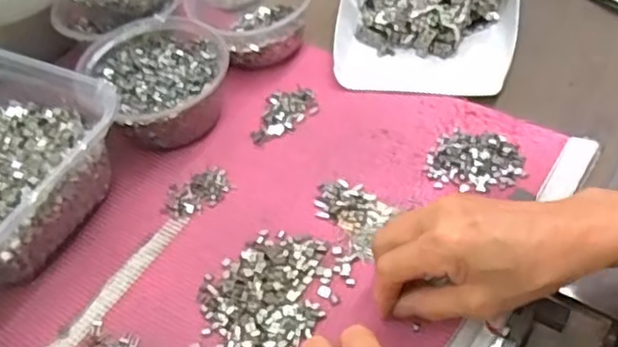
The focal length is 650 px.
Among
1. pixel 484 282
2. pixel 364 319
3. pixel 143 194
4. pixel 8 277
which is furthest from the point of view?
pixel 143 194

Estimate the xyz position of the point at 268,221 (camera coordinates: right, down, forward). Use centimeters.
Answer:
(-2.9, 3.5, 47.7)

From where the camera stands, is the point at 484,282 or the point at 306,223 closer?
the point at 484,282

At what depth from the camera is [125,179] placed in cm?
52.0

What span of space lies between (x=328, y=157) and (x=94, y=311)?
202 mm

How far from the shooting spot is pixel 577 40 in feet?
1.875

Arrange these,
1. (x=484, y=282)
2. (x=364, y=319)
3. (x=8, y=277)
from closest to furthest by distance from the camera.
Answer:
(x=484, y=282) → (x=364, y=319) → (x=8, y=277)

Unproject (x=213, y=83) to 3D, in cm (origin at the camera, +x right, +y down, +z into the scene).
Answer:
(-7.3, -7.0, 50.9)

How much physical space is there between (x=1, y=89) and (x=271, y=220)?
0.249 meters

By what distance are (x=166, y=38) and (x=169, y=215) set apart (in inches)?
6.38

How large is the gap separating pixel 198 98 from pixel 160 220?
9.7 cm

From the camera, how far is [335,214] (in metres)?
0.468

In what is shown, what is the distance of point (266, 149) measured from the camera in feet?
1.720

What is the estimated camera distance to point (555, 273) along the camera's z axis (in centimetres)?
33.6

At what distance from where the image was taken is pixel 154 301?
0.445 m

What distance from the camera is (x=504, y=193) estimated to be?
46.0cm

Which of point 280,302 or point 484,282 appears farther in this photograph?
point 280,302

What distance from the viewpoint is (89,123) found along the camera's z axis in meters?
0.505

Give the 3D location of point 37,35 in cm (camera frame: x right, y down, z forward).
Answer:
(-24.5, -12.4, 60.6)

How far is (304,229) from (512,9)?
29.1cm

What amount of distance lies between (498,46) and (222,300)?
325 mm

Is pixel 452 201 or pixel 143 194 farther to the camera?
pixel 143 194

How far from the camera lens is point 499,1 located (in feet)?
1.935
